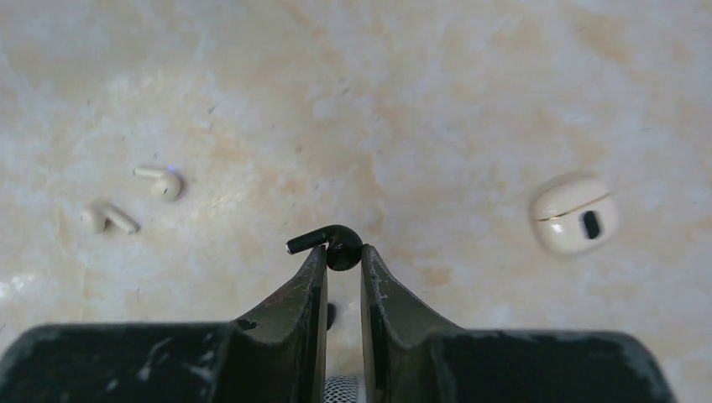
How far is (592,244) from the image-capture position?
233mm

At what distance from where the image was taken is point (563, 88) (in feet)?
0.835

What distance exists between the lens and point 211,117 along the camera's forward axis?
0.234m

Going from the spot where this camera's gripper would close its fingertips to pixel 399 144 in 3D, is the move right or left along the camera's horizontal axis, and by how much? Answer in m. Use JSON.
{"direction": "right", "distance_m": 0.033}

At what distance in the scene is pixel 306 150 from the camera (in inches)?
9.40

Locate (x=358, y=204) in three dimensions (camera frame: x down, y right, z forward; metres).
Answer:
(0.000, 0.002, 0.242)

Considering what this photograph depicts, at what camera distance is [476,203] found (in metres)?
0.249

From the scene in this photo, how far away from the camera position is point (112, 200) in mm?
228

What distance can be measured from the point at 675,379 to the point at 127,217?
1.302 feet

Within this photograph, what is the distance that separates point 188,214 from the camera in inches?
9.14

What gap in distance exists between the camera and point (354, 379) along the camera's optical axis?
0.705 ft

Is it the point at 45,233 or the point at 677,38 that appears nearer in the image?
the point at 45,233

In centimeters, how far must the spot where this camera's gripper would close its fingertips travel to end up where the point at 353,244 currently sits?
0.9

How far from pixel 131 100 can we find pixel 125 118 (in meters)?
0.012

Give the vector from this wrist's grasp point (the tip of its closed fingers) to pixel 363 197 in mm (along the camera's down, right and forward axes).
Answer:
(-25, 9, 93)

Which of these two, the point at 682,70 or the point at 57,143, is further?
the point at 682,70

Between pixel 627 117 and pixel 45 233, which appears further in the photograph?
pixel 627 117

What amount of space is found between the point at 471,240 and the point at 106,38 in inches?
10.71

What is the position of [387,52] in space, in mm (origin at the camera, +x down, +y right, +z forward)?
(-102, 21, 244)

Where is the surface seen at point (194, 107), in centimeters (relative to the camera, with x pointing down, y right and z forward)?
(-6.3, -10.4, 23.3)

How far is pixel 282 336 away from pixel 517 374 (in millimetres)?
41

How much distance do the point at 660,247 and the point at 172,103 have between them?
35.3 cm

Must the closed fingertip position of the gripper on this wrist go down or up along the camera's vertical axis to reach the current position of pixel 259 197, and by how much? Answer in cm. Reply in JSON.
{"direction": "up", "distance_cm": 2.5}

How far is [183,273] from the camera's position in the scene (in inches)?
9.13

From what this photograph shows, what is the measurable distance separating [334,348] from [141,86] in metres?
0.210
